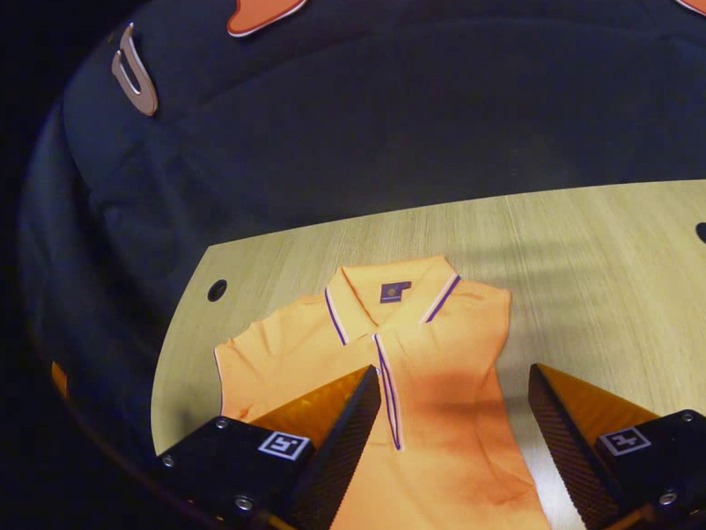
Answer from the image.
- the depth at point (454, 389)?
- About 9.8 inches
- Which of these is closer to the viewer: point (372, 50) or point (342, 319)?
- Point (372, 50)
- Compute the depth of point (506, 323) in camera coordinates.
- About 10.7 inches
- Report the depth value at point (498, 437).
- About 7.8 inches
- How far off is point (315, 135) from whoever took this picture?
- About 14.5 inches
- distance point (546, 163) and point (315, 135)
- About 12.9 inches
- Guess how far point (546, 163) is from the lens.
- About 12.6 inches
